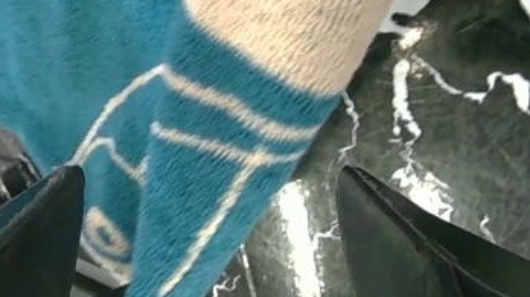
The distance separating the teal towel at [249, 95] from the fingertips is 0.9 inches.
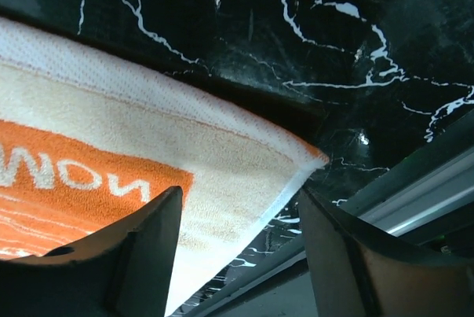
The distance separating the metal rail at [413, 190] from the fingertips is 4.1 inches.
